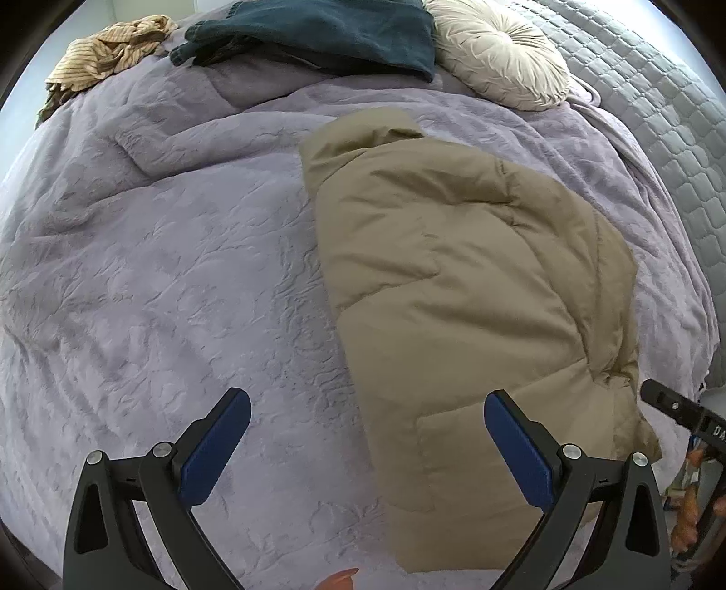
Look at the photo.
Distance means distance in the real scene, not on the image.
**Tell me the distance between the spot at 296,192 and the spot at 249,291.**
about 11.3 cm

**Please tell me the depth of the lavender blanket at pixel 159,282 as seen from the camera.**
about 21.7 cm

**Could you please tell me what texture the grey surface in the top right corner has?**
Quilted, with a diamond-like pattern

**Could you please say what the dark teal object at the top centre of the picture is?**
It is a folded piece of cloth or clothing.

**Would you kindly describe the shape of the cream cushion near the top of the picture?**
The cushion is round, with pleats gathered towards its centre.

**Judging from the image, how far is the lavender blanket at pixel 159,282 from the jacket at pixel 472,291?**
about 27.0 cm

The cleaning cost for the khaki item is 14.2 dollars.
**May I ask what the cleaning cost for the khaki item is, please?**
14.2 dollars

